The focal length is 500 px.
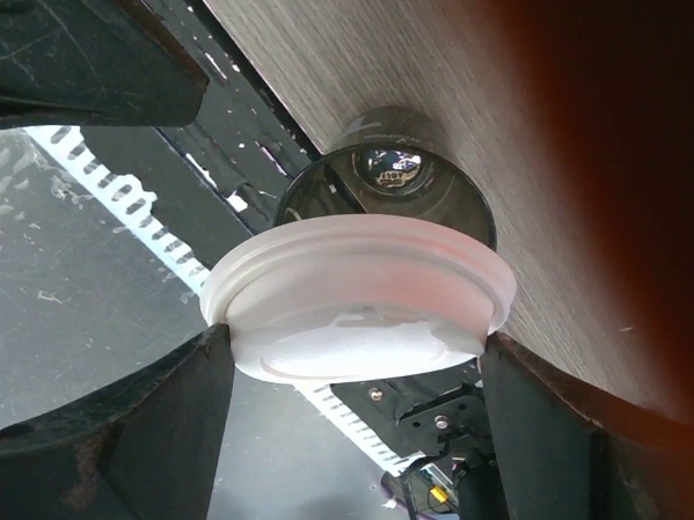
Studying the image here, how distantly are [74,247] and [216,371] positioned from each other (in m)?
0.260

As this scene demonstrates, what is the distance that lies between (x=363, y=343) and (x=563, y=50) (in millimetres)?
189

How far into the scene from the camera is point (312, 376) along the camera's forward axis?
152mm

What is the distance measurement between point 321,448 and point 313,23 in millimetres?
332

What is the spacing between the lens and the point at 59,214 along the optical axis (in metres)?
0.321

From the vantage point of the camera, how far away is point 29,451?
55 mm

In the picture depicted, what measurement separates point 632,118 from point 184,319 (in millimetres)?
304

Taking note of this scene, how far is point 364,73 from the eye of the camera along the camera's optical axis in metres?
0.253

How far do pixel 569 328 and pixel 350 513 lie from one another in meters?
0.294

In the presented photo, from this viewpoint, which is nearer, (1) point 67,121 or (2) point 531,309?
(1) point 67,121

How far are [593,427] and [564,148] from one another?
223 millimetres

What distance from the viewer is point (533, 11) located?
0.746 ft

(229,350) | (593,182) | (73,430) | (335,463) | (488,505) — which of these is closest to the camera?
(73,430)

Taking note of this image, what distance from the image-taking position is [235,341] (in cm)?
13.4

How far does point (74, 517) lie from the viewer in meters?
0.064

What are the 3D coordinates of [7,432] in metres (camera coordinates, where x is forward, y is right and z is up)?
(0.068, -0.045, -0.023)

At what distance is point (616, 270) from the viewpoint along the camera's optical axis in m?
0.298

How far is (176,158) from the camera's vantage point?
289mm

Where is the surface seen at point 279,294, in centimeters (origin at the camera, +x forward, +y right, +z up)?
(12.2, -1.6, -0.8)

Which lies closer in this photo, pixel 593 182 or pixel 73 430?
pixel 73 430

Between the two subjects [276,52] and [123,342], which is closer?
[276,52]

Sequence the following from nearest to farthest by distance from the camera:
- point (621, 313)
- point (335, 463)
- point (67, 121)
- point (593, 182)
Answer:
point (67, 121) → point (593, 182) → point (621, 313) → point (335, 463)

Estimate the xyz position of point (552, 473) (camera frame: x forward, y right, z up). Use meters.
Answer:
(0.084, 0.035, -0.037)
